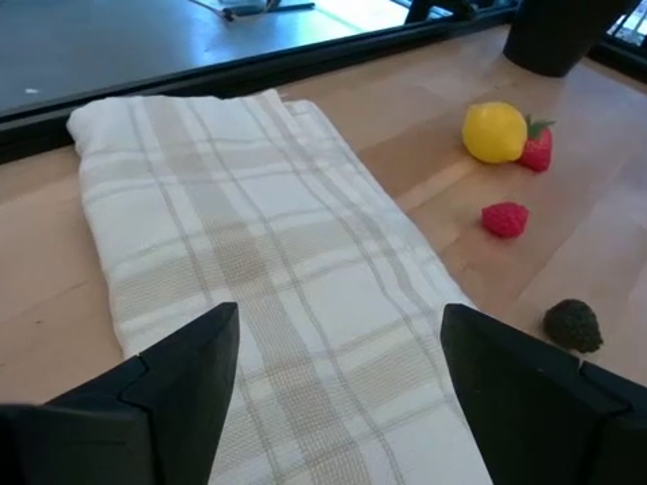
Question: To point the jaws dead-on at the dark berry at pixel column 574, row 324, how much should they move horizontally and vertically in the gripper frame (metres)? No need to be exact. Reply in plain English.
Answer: To line the gripper up with the dark berry at pixel column 574, row 324 in its own frame, it should move 0.14 m right and 0.06 m down.

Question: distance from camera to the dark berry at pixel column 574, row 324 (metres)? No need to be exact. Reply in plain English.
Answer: The distance between the lens and the dark berry at pixel column 574, row 324 is 0.23 m.

